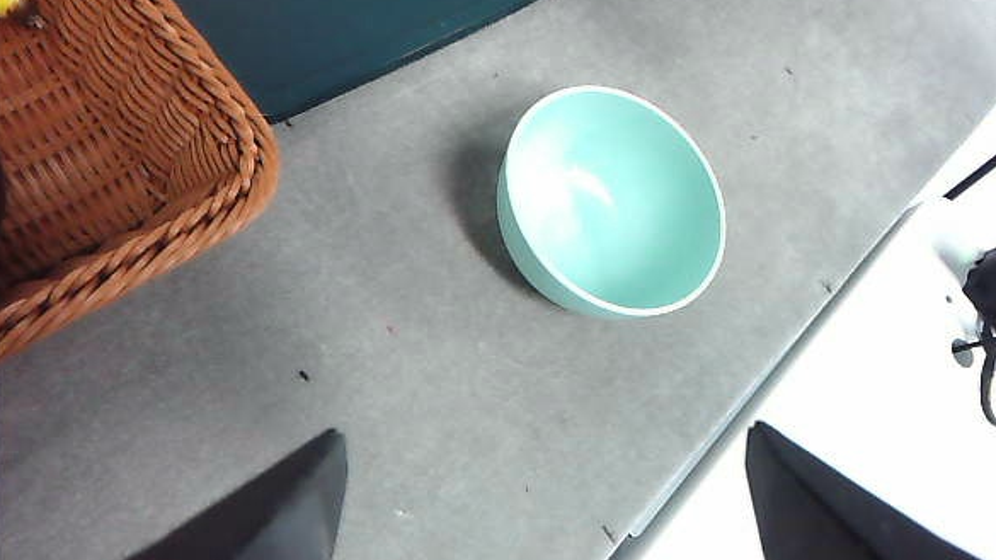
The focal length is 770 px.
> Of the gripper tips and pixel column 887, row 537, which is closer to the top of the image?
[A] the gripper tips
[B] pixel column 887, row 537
[A]
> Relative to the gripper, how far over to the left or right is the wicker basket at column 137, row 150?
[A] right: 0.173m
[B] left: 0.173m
[B]
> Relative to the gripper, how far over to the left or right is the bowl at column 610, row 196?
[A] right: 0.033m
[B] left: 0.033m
[A]
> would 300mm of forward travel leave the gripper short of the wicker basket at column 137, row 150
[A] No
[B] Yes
[A]
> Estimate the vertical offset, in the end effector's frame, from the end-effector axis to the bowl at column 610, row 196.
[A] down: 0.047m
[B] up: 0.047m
[A]
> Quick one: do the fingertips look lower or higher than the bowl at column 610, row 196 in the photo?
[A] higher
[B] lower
[B]
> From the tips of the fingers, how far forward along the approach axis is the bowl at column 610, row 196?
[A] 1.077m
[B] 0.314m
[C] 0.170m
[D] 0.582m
[B]
